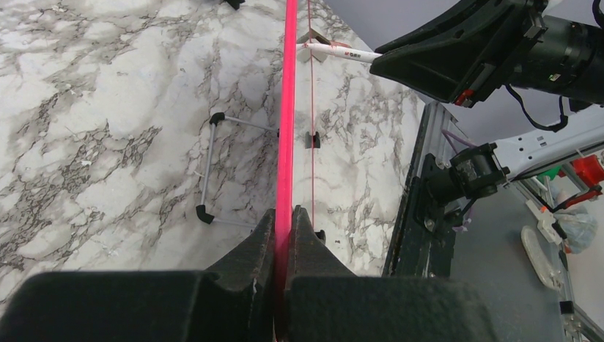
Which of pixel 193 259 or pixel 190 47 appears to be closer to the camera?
pixel 193 259

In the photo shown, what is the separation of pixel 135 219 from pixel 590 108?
0.639 meters

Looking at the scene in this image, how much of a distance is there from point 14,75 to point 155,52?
15.6 centimetres

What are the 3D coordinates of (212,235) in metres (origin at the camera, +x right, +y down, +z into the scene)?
(-0.104, 0.074, 0.366)

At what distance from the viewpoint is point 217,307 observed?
0.039 meters

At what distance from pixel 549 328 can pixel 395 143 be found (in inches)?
21.34

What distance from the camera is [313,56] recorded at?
62.9cm

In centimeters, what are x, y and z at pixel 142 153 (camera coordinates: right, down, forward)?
(-18.3, -2.0, 36.1)

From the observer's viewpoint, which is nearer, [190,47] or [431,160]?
[190,47]

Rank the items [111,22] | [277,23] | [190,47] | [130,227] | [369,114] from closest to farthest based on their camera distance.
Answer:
[130,227], [111,22], [190,47], [277,23], [369,114]

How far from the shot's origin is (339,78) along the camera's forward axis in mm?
648

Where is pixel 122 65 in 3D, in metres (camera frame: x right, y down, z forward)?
(-0.224, -0.131, 0.393)

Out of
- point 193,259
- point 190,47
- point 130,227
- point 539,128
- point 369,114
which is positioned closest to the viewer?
point 130,227

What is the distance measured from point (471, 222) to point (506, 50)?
21.27 inches

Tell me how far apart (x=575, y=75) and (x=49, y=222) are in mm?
471

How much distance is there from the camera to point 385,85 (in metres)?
0.743

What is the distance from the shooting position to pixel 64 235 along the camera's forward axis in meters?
0.289

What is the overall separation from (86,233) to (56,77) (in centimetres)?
17.9

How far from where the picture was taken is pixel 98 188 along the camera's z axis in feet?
1.053

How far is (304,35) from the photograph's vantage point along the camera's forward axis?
0.610 meters

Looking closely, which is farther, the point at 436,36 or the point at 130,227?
the point at 130,227

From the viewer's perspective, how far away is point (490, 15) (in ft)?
0.762

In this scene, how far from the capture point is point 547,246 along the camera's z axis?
0.862m
